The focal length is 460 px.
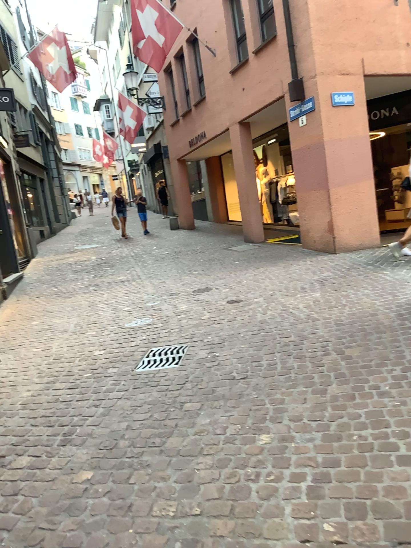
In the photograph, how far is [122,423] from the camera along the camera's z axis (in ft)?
9.10

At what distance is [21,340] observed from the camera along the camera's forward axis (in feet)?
15.8

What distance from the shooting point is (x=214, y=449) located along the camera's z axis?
2332 millimetres

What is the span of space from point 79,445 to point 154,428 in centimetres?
43

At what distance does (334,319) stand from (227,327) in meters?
1.00

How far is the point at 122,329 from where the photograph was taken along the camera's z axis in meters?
4.80

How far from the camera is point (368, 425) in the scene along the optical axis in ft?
7.58

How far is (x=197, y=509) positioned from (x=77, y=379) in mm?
1950

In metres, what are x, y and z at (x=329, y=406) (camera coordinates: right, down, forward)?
(0.70, 0.78, 2.57)

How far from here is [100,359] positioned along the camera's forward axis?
13.1 ft

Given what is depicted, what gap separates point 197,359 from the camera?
365 cm

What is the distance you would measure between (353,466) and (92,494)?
1.21 metres

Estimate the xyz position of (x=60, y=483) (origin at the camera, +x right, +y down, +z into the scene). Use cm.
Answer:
(-72, 108, 228)

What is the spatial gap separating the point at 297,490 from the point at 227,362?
5.28ft

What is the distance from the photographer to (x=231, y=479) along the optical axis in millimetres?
2076

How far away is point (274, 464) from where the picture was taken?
6.98ft

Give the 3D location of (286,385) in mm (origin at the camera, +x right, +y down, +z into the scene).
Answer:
(530, 755, 2934)
